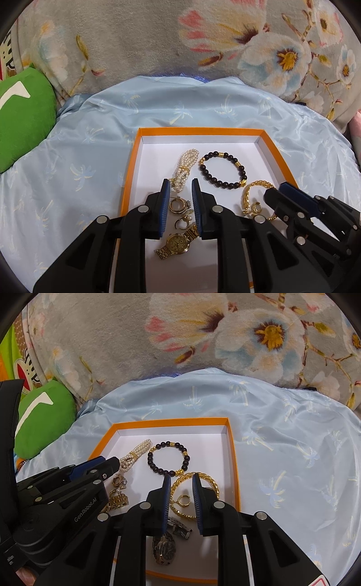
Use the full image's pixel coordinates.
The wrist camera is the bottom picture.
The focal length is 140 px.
**Question:** So how far is point (286, 464) from point (202, 488)?
A. 119.4 cm
B. 58.8 cm
C. 29.0 cm
D. 14.3 cm
**Answer:** D. 14.3 cm

**Question:** Point (276, 413) from point (111, 385), distance?
A. 81.9 cm
B. 20.4 cm
C. 40.9 cm
**Answer:** C. 40.9 cm

**Question:** Range to point (111, 385)?
A. 34.5 cm
B. 55.1 cm
**Answer:** A. 34.5 cm

**Question:** How far off is point (162, 551) from whoever took this picture?
A. 18.8 cm
B. 26.6 cm
C. 13.3 cm
D. 9.4 cm
**Answer:** D. 9.4 cm

**Question:** Calculate the distance from point (207, 381) to point (161, 349).
A. 24.3 cm
B. 13.9 cm
C. 42.5 cm
**Answer:** B. 13.9 cm

**Question:** Distance of point (202, 488) from the lens?
A. 9.8 cm
B. 4.7 cm
**Answer:** A. 9.8 cm

**Question:** Looking at this photo, what's the depth of point (207, 381)?
A. 33.6 cm
B. 22.8 cm
C. 49.6 cm
**Answer:** B. 22.8 cm

